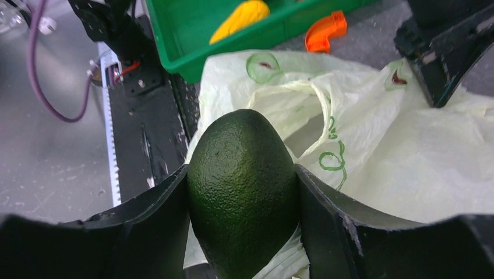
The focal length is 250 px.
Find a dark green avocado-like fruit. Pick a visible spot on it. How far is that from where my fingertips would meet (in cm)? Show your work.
Where the fingertips would meet: pixel (243, 169), depth ≈ 14.9 cm
Dark green avocado-like fruit: pixel (242, 183), depth ≈ 10.7 cm
Forward = object depth − fingertip depth = 10.7 − 14.9 = -4.2 cm
Right of the fingertips ≈ 0.0 cm
Down from the fingertips ≈ 0.1 cm
Straight-line distance = √(forward² + right² + down²) = √((-4.2)² + 0.0² + 0.1²) = 4.2 cm
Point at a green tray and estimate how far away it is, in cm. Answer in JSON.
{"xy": [186, 20], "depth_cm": 47.7}
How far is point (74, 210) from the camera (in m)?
0.363
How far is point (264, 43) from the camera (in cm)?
38.1
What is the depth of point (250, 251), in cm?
10.7
